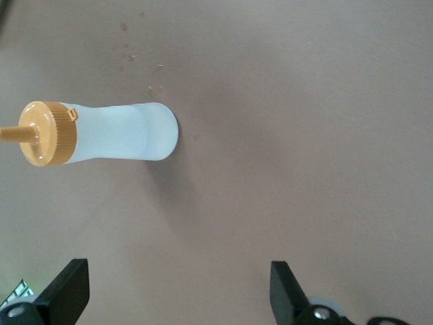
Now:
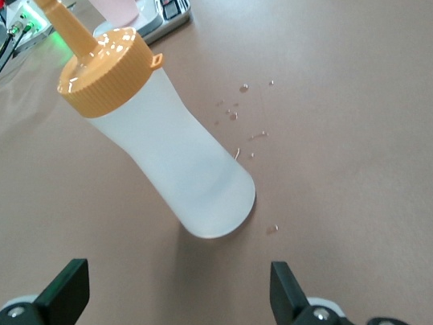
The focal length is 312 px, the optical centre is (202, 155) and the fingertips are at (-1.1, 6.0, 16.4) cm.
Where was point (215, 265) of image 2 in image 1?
[176, 170]
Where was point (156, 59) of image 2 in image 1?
[71, 113]
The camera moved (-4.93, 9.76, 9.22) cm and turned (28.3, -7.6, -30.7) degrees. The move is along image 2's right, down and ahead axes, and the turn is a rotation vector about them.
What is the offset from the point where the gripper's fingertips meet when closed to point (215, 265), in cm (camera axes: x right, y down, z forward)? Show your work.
Same point in image 1: (176, 170)
Lens distortion: small
With the camera's turn undone = (176, 170) rotated by (-28.3, 7.6, 30.7) degrees = (166, 327)
Disparity in y = 327 - 265 = 62 px
Pixels from centre = 327 - 155 = 172 px
Depth = (focal length * move down - pixels from centre * move ahead) / disparity = (312 * 9.76 - 172 * 9.22) / 62 = (3045.12 - 1585.84) / 62 = 1459.28 / 62 = 23.5 cm
Right of the camera = (x - centre x) * depth / focal length = (215 - 202) * 23.5 / 312 = 1.0 cm
Down from the camera = (y - centre y) * depth / focal length = (265 - 155) * 23.5 / 312 = 8.3 cm
From the fingertips = (right, down, depth) - fingertips = (1.0, 8.3, 23.5) - (-1.1, 6.0, 16.4) = (2.1, 2.3, 7.1) cm
Between the fingers? no
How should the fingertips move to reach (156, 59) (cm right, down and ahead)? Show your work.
Same point in image 1: (71, 113)
Lens distortion: small
With the camera's turn undone = (71, 113) rotated by (-28.3, 7.6, 30.7) degrees = (113, 213)
Disparity in y = 213 - 59 = 154 px
Pixels from centre = 213 - 155 = 58 px
Depth = (focal length * move down - pixels from centre * move ahead) / disparity = (312 * 9.76 - 58 * 9.22) / 154 = (3045.12 - 534.76) / 154 = 2510.36 / 154 = 16.3 cm
Right of the camera = (x - centre x) * depth / focal length = (156 - 202) * 16.3 / 312 = -2.4 cm
Down from the camera = (y - centre y) * depth / focal length = (59 - 155) * 16.3 / 312 = -5.0 cm
From the fingertips = (right, down, depth) - fingertips = (-2.4, -5.0, 16.3) - (-1.1, 6.0, 16.4) = (-1.3, -11.0, -0.1) cm
Between the fingers? no
